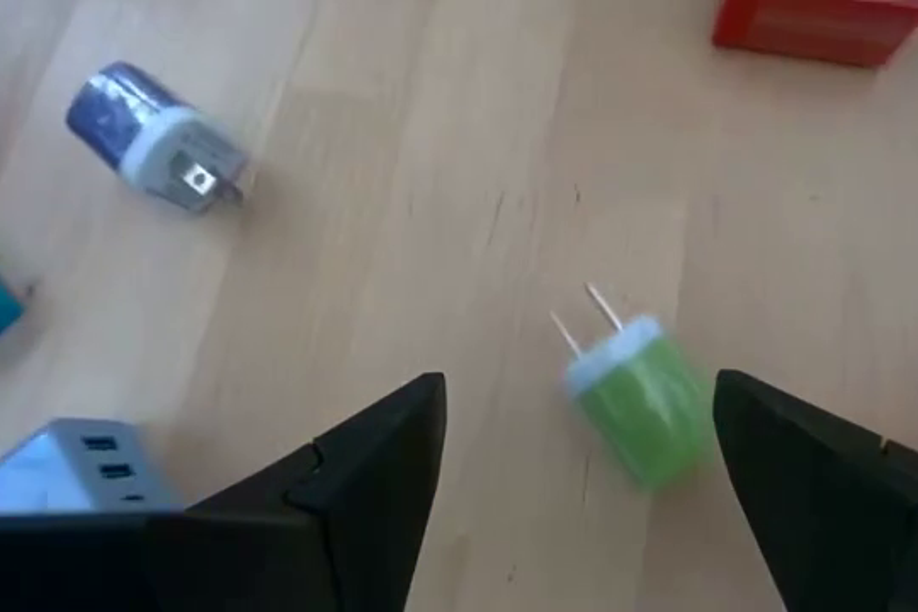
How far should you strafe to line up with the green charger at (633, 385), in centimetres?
1.2 cm right

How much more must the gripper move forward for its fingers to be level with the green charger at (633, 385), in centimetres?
1.6 cm

